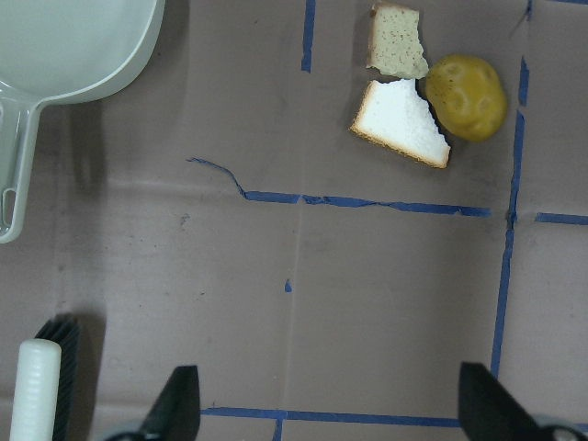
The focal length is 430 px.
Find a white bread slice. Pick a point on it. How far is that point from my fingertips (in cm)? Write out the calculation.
Where the fingertips would meet: pixel (327, 374), depth ≈ 16.0 cm
White bread slice: pixel (395, 119), depth ≈ 44.3 cm
Ahead = object depth - fingertip depth = 44.3 - 16.0 = 28.3 cm
Right of the fingertips ≈ 9.1 cm
Down from the fingertips ≈ -16.2 cm
Total distance = √(ahead² + right² + down²) = √(28.3² + 9.1² + (-16.2)²) = 33.9 cm
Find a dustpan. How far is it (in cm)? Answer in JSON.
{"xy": [68, 50], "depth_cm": 43.8}
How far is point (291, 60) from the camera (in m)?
0.45
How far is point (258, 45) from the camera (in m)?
0.45
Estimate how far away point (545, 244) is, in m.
0.47
